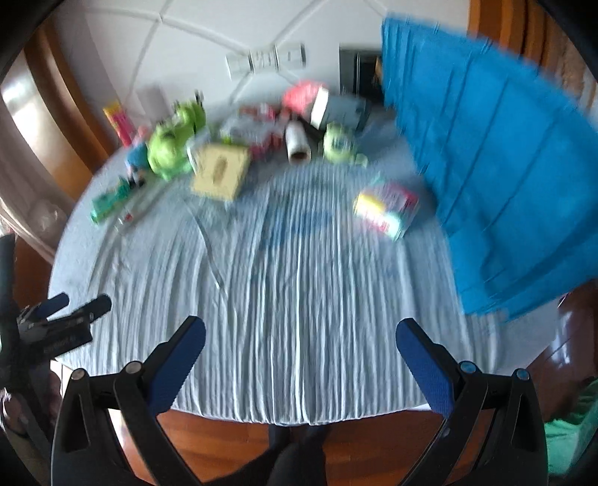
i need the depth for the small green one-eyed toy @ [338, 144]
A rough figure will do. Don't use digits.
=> sixteen inches
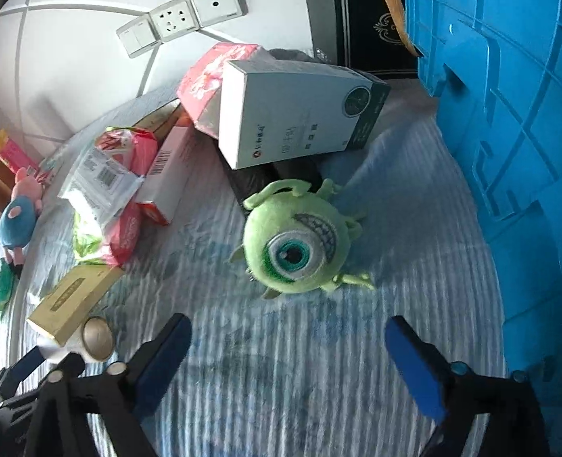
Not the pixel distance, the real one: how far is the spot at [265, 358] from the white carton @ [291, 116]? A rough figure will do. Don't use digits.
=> seven inches
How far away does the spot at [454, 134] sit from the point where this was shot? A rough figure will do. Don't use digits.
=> seven inches
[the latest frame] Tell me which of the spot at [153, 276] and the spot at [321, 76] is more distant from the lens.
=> the spot at [153, 276]
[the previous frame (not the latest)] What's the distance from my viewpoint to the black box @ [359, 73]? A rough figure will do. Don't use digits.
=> eighteen inches
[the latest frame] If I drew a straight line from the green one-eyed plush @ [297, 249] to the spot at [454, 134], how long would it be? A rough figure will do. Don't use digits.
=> seven inches
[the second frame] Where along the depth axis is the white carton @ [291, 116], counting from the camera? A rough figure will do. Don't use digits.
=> six inches
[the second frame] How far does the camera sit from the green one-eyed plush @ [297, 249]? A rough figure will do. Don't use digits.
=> six inches
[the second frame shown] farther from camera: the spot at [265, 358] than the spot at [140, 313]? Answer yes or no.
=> no
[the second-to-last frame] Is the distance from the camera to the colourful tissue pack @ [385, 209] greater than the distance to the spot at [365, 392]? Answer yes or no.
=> yes
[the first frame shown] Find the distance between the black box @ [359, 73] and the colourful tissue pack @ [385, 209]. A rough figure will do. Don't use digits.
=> seventeen inches
